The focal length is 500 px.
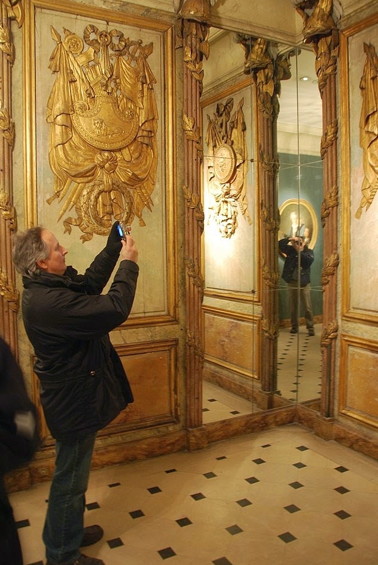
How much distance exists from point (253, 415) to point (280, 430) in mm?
298

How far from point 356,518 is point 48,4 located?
12.9 feet

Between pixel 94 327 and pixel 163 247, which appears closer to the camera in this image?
pixel 94 327

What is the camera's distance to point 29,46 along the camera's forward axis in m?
3.41

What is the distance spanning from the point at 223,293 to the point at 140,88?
1777 millimetres

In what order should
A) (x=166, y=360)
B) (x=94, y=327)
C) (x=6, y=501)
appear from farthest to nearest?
(x=166, y=360), (x=94, y=327), (x=6, y=501)

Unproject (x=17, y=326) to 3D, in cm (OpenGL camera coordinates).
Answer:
(-119, -30, -350)

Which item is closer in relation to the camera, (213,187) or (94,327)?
(94,327)

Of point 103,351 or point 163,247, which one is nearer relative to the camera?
point 103,351

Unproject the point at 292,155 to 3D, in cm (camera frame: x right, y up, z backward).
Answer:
(93, 115, -452)

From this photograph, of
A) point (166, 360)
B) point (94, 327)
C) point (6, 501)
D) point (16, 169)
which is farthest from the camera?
point (166, 360)

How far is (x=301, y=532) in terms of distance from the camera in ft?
9.64

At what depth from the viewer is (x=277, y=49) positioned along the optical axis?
443 cm

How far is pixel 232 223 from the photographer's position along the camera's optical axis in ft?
14.2

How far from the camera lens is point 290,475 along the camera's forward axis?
3666 mm

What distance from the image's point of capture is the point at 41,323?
7.63ft

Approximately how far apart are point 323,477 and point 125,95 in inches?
125

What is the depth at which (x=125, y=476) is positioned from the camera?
12.0ft

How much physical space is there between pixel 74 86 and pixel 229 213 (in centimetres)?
158

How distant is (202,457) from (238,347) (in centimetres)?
99

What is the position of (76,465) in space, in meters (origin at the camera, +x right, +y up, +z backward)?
(-0.56, -0.91, -2.50)

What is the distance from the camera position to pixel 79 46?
3.58 m

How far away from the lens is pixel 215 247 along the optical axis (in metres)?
4.22
